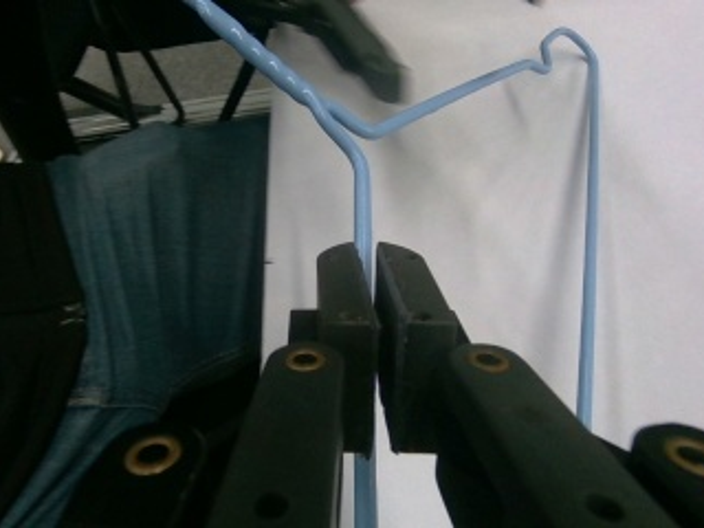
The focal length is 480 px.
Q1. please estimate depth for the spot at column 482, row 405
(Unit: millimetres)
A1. around 61 millimetres

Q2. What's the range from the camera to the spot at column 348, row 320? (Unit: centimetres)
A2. around 7.6 centimetres

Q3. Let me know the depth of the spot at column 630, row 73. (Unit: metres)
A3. around 0.270 metres

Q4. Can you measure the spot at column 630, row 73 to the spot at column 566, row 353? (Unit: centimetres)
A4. around 17.5 centimetres

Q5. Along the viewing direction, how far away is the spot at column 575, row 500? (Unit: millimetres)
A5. around 48 millimetres

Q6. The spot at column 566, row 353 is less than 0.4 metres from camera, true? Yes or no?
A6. yes

